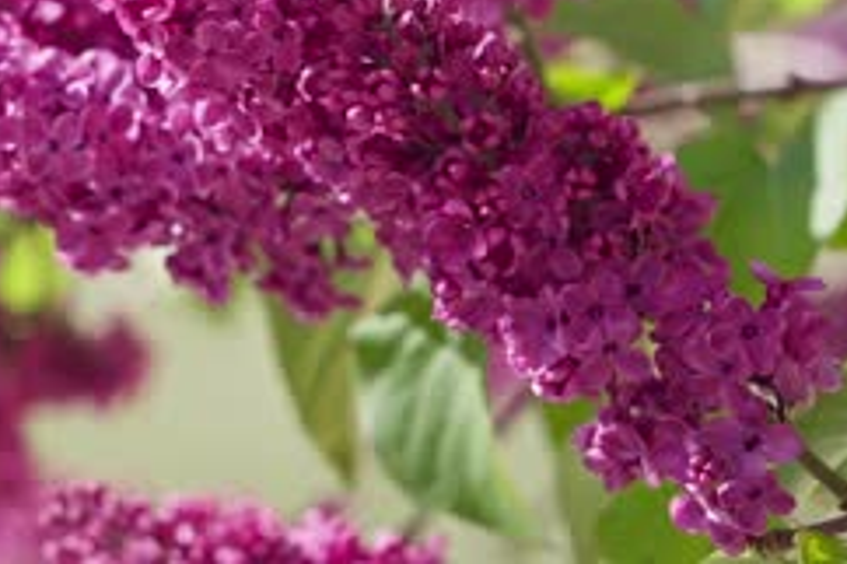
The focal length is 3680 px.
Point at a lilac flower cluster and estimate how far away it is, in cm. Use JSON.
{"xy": [456, 173], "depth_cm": 65.4}
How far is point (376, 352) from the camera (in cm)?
82.0
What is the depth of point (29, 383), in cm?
104.8
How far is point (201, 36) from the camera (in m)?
0.65
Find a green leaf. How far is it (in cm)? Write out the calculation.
Pixel: (432, 415)
Edges: (383, 313), (491, 527)
Span in pixels = sqrt((491 - 383)^2 + (527 - 313)^2) = 240 px
True span: about 5.3 cm
Distance = focal length * true span / span in pixels = 3680 * 5.3 / 240 = 81.3 cm
